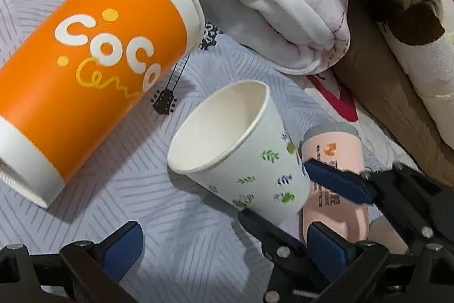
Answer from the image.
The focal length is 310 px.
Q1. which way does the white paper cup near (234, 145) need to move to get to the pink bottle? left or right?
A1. right

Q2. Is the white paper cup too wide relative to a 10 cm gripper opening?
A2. no

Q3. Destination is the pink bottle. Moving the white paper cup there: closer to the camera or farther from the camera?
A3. farther

